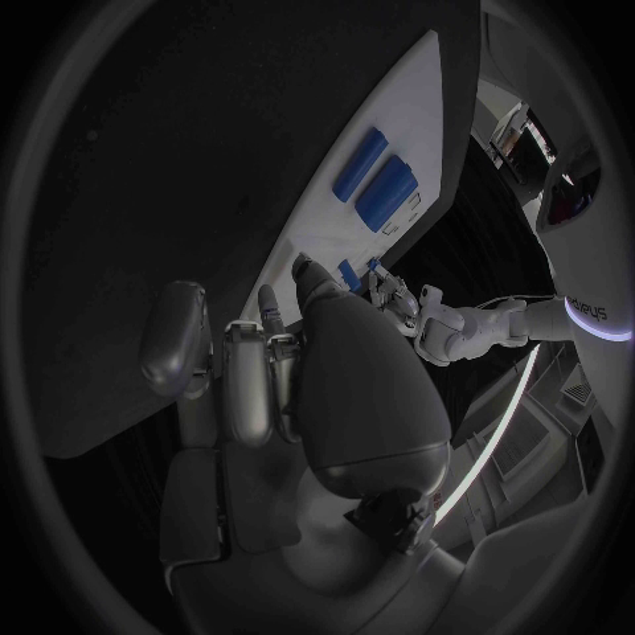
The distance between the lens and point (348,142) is 4 inches.
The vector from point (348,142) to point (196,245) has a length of 5 inches.
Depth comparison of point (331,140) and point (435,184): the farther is point (435,184).
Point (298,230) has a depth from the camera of 6 inches.
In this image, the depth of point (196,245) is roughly 4 inches.
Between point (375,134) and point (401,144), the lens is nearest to point (375,134).
